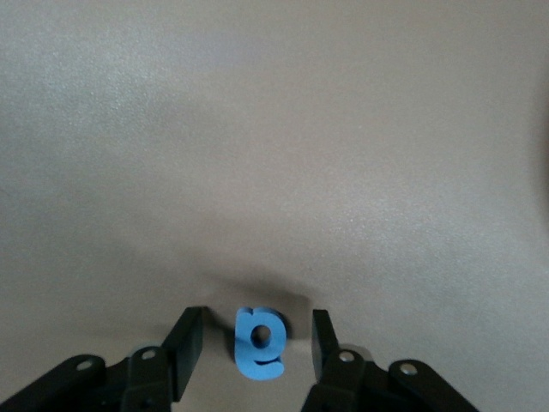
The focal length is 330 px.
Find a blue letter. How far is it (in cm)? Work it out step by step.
Pixel: (258, 358)
Endpoints: (260, 307), (260, 379)
Size in the image = 379 − 307 = 72 px
Real size ≈ 3.4 cm
Depth = focal length × real size ÷ size in the image = 330 × 3.4 ÷ 72 = 15.6 cm
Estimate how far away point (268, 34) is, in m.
0.150
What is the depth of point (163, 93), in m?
0.148
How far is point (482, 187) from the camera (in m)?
0.164
